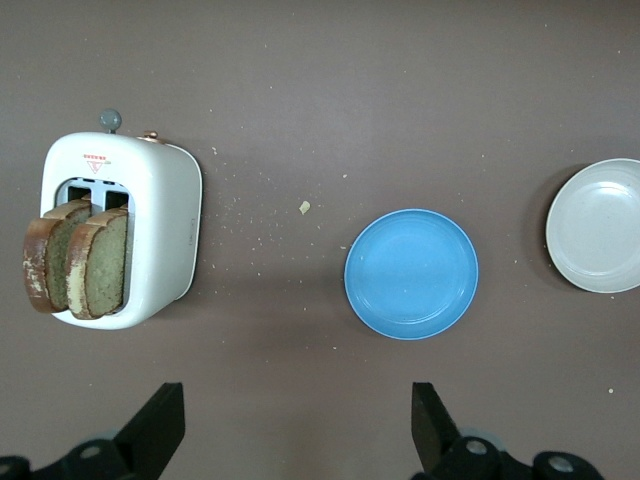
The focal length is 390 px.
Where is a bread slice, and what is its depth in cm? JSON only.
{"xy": [50, 232], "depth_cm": 36.2}
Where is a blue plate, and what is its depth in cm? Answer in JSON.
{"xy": [412, 262], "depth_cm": 58.9}
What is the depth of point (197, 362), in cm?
61.7
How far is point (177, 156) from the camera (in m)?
0.502
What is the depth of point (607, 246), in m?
0.569
